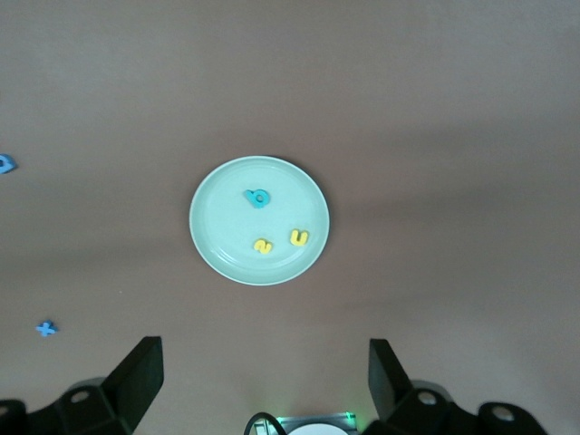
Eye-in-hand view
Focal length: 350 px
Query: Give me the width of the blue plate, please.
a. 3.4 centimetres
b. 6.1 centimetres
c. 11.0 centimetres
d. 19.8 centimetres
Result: d
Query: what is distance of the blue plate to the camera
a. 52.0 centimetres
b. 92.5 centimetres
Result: a
